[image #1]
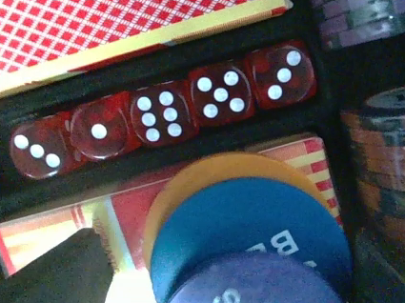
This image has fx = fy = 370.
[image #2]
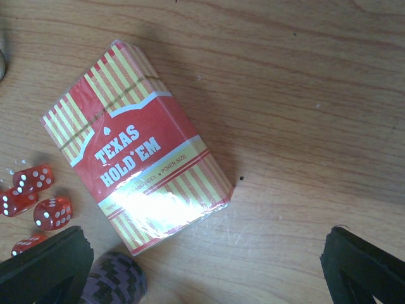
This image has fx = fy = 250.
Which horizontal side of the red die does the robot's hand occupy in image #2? right
